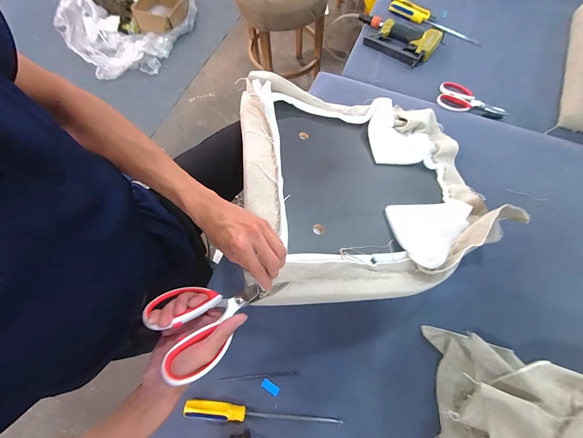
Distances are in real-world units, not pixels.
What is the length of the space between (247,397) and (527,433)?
43.6 centimetres

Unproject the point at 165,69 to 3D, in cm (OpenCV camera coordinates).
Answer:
(-84.2, -100.0, 181.6)

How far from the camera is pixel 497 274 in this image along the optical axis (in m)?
0.592

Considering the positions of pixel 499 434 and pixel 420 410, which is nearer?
pixel 499 434

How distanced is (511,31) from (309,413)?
3.885 ft

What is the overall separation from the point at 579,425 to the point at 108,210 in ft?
2.067

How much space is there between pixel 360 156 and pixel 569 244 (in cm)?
49.0

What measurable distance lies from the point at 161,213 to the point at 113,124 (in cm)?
16.3

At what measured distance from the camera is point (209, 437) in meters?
0.511

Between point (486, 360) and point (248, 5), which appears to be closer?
point (486, 360)

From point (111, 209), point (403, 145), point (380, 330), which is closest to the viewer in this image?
point (111, 209)

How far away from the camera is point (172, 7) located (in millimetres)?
1892

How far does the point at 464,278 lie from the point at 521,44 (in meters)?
0.765

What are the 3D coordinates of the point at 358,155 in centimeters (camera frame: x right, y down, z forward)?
(14.6, -14.0, 59.8)

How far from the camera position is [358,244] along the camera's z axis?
0.481 metres

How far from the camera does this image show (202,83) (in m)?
1.762

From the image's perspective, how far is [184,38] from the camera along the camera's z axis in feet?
6.314

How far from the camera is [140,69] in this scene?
6.016 feet

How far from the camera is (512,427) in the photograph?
14.77 inches

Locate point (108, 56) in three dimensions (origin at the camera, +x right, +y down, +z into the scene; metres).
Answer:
(-1.267, -1.121, 1.874)

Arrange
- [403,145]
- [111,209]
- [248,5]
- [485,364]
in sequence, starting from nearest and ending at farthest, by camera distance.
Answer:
[111,209] < [485,364] < [403,145] < [248,5]

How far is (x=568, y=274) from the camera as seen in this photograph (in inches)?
22.74

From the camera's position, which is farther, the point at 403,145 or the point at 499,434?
the point at 403,145
